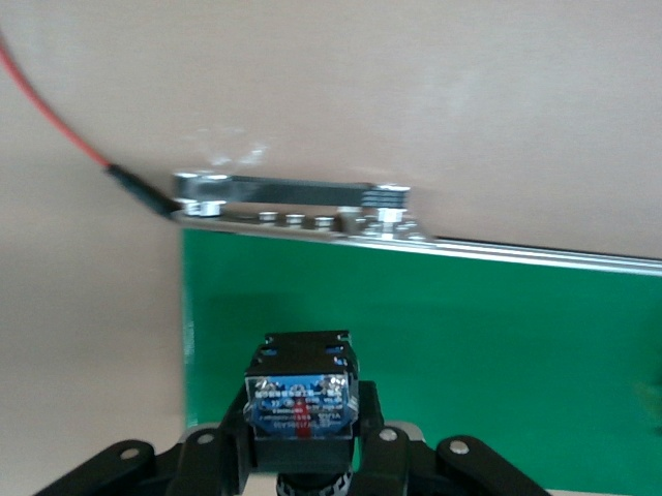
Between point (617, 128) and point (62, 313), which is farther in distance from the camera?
point (62, 313)

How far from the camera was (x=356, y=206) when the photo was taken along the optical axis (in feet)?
0.729

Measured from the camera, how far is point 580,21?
238 millimetres

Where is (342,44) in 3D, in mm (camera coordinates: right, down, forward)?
(5, -124, 239)

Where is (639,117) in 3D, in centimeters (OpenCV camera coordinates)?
(19.6, -8.7, 25.5)

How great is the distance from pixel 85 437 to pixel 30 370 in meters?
0.069

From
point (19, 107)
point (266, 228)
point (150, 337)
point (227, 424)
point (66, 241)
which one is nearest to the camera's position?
point (227, 424)

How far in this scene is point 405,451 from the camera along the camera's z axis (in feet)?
0.357

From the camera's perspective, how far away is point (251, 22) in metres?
0.234

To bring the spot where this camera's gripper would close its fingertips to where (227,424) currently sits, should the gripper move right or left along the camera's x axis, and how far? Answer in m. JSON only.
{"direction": "left", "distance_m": 0.024}

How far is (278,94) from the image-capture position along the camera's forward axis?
24.6 centimetres

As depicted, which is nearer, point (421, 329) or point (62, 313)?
point (421, 329)

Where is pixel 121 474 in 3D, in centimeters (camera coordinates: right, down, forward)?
(-5.3, 5.6, 9.9)

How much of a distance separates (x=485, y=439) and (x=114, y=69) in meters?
0.314

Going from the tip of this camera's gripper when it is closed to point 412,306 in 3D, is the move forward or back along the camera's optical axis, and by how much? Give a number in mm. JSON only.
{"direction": "forward", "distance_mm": 47}

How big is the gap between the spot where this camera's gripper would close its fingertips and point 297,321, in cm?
5.7

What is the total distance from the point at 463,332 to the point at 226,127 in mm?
187

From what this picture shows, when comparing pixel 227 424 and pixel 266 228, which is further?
pixel 266 228

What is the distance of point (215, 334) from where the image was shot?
0.217m

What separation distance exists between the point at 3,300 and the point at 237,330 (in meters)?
0.193

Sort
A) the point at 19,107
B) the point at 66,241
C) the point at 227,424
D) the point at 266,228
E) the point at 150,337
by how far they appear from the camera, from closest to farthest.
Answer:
the point at 227,424
the point at 266,228
the point at 19,107
the point at 66,241
the point at 150,337

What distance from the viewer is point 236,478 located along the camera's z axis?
123 millimetres

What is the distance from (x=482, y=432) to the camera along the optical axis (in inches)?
9.25

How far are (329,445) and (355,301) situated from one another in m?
0.091

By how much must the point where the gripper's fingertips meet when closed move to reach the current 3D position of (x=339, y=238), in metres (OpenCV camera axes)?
(0.013, -0.069, 0.039)

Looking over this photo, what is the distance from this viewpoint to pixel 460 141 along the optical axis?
0.256m

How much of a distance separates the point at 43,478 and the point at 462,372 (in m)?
0.348
